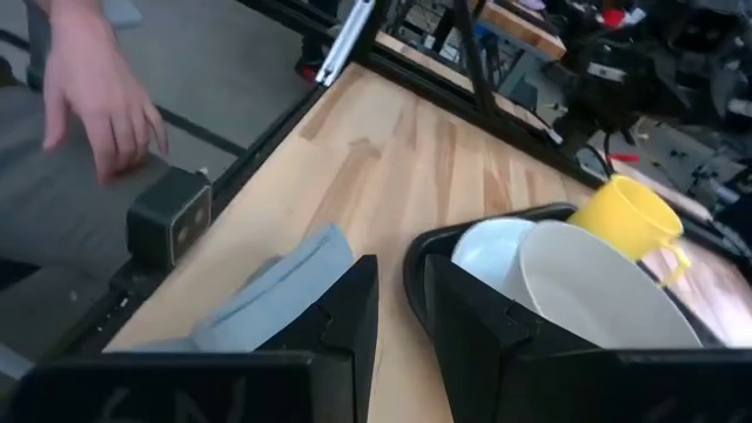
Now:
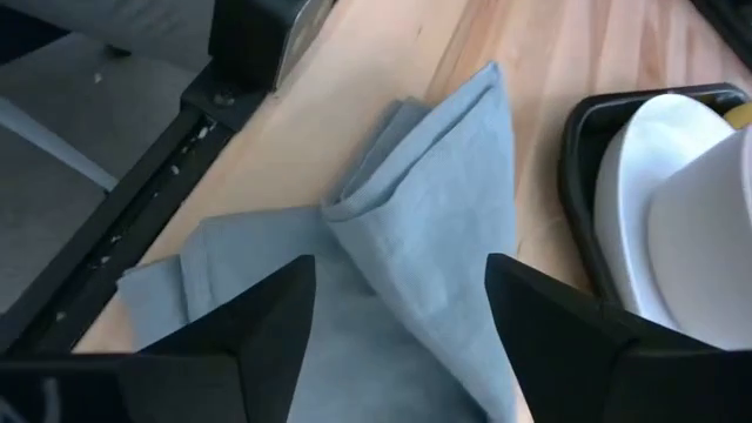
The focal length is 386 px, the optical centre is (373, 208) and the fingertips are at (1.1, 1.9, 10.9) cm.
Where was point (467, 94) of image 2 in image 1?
[307, 246]
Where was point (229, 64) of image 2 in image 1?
[141, 255]
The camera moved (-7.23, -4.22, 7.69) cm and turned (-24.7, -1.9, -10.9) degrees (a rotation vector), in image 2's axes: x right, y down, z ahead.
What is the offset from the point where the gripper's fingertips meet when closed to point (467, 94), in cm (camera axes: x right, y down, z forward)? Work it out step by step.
In image 1: (307, 246)
Lens distortion: small
Corrected for the turn = (307, 246) rotated by (24.7, 1.9, 10.9) degrees = (327, 63)
Disparity in x = 327 - 467 = -140 px
Pixels from centre = 327 - 373 = -46 px
Depth = (focal length * move right - pixels from centre * move ahead) / disparity = (386 * (-7.23) - (-46) * 7.69) / (-140) = (-2790.78 - (-353.74)) / (-140) = -2437.04 / (-140) = 17.4 cm
Right of the camera = (x - centre x) * depth / focal length = (467 - 373) * 17.4 / 386 = 4.2 cm
Down from the camera = (y - centre y) * depth / focal length = (94 - 208) * 17.4 / 386 = -5.1 cm
Offset = (right, down, depth) - fingertips = (4.2, -5.1, 17.4) - (1.1, 1.9, 10.9) = (3.1, -7.0, 6.5) cm
Would the fingertips close on that exact spot? no
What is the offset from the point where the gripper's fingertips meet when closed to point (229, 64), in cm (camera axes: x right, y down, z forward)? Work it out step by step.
In image 1: (141, 255)
Lens distortion: small
Corrected for the turn = (141, 255) rotated by (24.7, 1.9, 10.9) degrees = (155, 39)
Disparity in x = 155 - 229 = -74 px
Pixels from centre = 155 - 373 = -218 px
Depth = (focal length * move right - pixels from centre * move ahead) / disparity = (386 * (-7.23) - (-218) * 7.69) / (-74) = (-2790.78 - (-1676.42)) / (-74) = -1114.36 / (-74) = 15.1 cm
Right of the camera = (x - centre x) * depth / focal length = (229 - 373) * 15.1 / 386 = -5.6 cm
Down from the camera = (y - centre y) * depth / focal length = (64 - 208) * 15.1 / 386 = -5.6 cm
Offset = (right, down, depth) - fingertips = (-5.6, -5.6, 15.1) - (1.1, 1.9, 10.9) = (-6.7, -7.5, 4.2) cm
Would the fingertips close on that exact spot? no
